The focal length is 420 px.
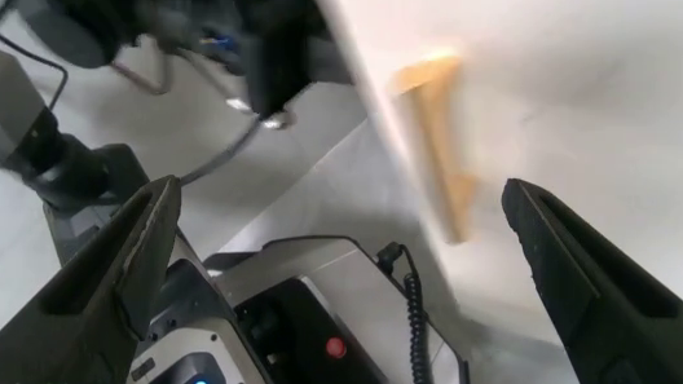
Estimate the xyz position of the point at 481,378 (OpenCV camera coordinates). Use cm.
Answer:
(23.1, 30.9, 70.8)

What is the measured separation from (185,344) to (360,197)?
0.54 metres

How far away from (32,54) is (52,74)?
0.04 m

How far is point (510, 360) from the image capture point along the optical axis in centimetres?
70.7

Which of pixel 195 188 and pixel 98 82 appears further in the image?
pixel 195 188

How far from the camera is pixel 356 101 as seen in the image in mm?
969

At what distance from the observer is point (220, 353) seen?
476mm

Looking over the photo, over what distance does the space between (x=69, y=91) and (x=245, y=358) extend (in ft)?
1.57

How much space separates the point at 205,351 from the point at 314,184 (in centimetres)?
55.6

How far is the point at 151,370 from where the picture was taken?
450mm

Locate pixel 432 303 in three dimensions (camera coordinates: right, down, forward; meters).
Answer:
(0.166, 0.205, 0.787)

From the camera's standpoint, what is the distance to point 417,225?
2.839 ft

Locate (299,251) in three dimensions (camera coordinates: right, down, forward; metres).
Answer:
(-0.095, 0.130, 0.919)

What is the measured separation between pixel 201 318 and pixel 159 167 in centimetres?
38.9

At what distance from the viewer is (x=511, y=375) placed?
0.70 metres

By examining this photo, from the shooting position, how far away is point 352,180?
3.141 ft

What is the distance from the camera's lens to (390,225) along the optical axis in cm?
88.1

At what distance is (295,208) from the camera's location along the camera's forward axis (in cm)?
97.3

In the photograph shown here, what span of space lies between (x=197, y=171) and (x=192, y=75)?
0.20 metres
